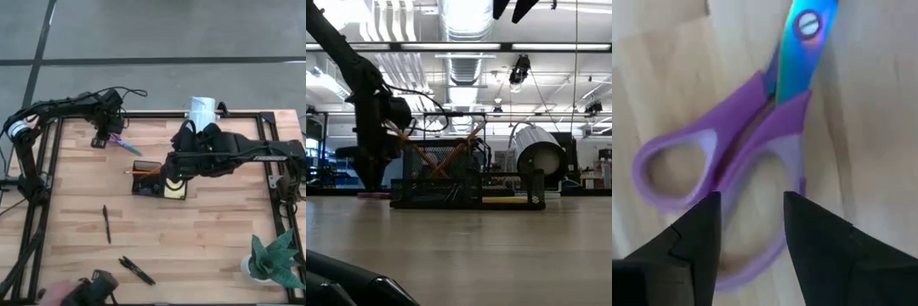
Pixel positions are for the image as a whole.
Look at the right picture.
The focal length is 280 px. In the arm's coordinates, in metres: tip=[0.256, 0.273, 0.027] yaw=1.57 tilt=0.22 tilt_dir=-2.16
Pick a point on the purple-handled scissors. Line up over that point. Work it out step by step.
Purple-handled scissors: at (734, 161)
Where the gripper would land: (760, 178)
Offset right in the picture: about -0.011 m
Offset up in the picture: about 0.011 m
Picture right, in the arm's axes = (cos(yaw), sin(yaw)) = (cos(1.57), sin(1.57)) = (0.001, 1.000)
Picture up, in the arm's axes = (-sin(yaw), cos(yaw)) = (-1.000, 0.001)
Move = offset right * picture right + offset up * picture up = -0.011 * (0.001, 1.000) + 0.011 * (-1.000, 0.001) = (-0.011, -0.011) m
New position = tip + move = (0.256, 0.273) + (-0.011, -0.011) = (0.245, 0.262) m
Length of the move = sqrt((-0.011)^2 + (-0.011)^2) = 0.016 m
Lined up before moving (within 0.02 m)? 0.016 < 0.02, so yes
